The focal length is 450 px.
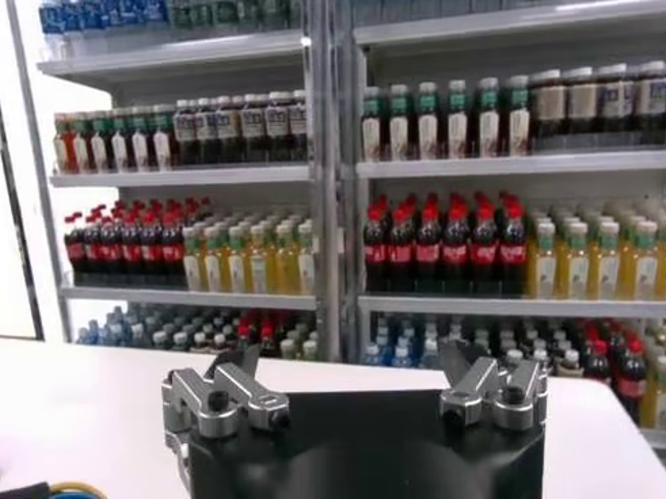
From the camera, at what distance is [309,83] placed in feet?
3.44

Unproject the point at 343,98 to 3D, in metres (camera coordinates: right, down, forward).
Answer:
(0.027, -0.372, 1.111)

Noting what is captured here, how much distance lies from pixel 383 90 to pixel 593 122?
515mm

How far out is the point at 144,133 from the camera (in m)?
1.34

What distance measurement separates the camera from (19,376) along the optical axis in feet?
2.38

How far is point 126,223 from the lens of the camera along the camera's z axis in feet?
4.62

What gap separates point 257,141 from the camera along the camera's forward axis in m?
1.27

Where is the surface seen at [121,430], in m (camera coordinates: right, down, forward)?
(-0.268, 0.229, 0.567)

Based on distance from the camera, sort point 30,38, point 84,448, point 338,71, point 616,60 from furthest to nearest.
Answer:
point 30,38 > point 616,60 > point 338,71 > point 84,448

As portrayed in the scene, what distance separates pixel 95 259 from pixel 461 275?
1116 mm

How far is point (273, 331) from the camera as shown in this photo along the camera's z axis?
4.369 feet

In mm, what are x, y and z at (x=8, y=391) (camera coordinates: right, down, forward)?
(-490, 214, 679)

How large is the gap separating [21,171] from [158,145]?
1335 millimetres

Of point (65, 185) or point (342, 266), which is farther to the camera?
point (65, 185)

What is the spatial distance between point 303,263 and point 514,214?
0.57 m

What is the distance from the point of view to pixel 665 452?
3.535 ft

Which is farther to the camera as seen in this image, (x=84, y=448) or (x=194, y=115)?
(x=194, y=115)

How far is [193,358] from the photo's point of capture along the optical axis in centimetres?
75.4

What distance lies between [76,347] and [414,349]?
0.84m

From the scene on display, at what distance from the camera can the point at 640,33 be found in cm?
118.9

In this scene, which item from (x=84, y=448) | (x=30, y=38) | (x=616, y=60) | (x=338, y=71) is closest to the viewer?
(x=84, y=448)

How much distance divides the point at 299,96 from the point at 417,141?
1.117 feet

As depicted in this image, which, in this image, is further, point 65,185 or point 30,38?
point 30,38
